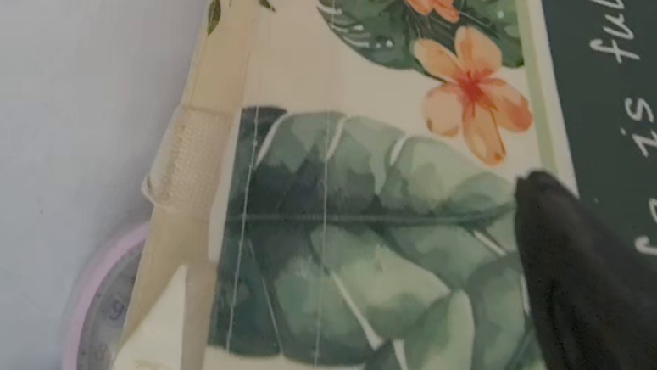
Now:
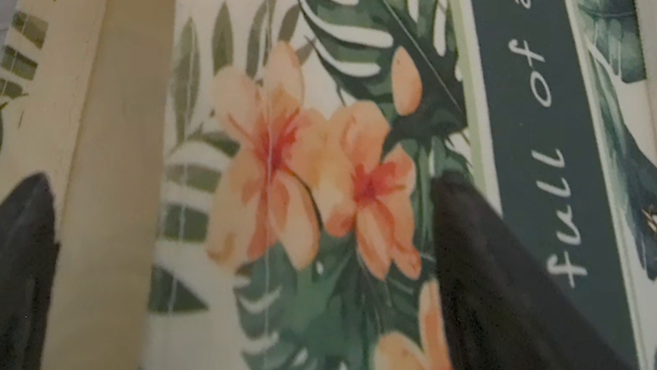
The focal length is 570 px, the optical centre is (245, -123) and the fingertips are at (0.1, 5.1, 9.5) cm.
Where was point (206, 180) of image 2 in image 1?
out of view
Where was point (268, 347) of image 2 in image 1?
[335, 14]
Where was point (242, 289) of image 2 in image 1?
out of view
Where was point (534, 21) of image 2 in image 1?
out of view
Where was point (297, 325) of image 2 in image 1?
[356, 14]
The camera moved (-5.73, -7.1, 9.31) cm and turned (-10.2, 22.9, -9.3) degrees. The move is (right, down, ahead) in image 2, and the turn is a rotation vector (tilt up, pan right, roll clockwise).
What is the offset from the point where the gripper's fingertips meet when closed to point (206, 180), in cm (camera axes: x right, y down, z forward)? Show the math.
Same point in image 1: out of view, so can't triangulate
Depth by eye: about 10.6 cm
Right of the camera: about -0.7 cm
Down from the camera: about 5.3 cm
From the fingertips = (right, down, depth) - fingertips = (-0.7, 5.3, 10.6) - (0.1, 5.1, 9.5) = (-0.8, 0.2, 1.1) cm
Between the fingers? maybe
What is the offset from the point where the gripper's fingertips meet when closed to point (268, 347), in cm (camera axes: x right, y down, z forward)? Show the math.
Same point in image 1: (335, 14)
Lens distortion: small
Corrected for the turn = (335, 14) rotated by (10.2, -22.9, 9.3) degrees = (89, -95)
Shift in y = -95 - 347 = -442 px
Pixels from centre = -95 - (-123) = 28 px
Depth = (focal length * move down - pixels from centre * move ahead) / shift = (570 * (-7.1) - 28 * 9.31) / (-442) = (-4047 - 260.68) / (-442) = -4307.68 / (-442) = 9.7 cm
Right of the camera: about 0.4 cm
Down from the camera: about 7.5 cm
From the fingertips = (right, down, depth) - fingertips = (0.4, 7.5, 9.7) - (0.1, 5.1, 9.5) = (0.3, 2.4, 0.2) cm
Between the fingers? no
